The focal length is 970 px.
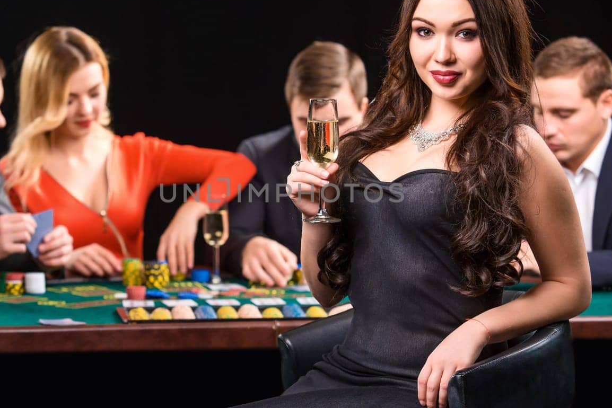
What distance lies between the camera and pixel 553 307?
2266 mm

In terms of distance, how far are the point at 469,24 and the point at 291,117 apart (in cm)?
319

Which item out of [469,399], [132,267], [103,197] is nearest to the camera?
[469,399]

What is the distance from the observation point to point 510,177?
221 centimetres

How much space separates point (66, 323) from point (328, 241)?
4.02 ft

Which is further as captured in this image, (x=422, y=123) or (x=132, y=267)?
(x=132, y=267)

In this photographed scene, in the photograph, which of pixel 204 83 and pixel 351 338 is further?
pixel 204 83

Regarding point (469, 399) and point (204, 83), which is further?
point (204, 83)

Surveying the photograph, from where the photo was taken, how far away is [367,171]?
7.90 feet

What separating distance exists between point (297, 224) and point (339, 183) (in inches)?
15.6

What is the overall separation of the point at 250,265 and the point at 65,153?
133 centimetres

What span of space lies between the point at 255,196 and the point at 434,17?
274 cm

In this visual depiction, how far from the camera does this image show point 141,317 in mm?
3345

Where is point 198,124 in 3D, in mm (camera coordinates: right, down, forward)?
(-645, -474, 5795)

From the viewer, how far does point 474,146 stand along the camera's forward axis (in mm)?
2248

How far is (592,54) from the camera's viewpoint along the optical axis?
4842mm

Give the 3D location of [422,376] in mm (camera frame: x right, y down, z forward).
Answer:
(254, 377, 2138)

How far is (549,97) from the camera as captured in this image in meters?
4.81

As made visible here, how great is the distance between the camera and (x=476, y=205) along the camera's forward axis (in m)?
2.21

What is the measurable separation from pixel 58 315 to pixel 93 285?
0.68 metres

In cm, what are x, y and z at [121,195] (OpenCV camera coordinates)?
(-96, -5, 501)

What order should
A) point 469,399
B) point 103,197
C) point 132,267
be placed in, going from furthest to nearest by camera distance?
point 103,197 → point 132,267 → point 469,399

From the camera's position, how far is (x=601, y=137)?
15.5 feet
